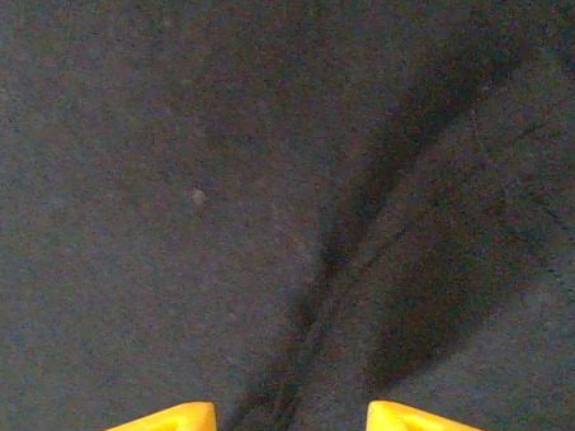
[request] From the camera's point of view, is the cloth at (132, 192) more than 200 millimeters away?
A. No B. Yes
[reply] A
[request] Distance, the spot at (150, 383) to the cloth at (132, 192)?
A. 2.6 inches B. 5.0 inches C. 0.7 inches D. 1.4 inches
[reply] A
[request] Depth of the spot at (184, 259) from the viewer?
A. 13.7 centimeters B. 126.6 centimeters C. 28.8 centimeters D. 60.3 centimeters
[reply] A
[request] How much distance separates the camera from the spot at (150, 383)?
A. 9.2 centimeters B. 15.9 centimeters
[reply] B
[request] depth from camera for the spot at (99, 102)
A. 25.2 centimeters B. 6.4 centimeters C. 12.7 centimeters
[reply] C
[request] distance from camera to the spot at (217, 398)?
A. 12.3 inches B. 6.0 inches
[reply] B
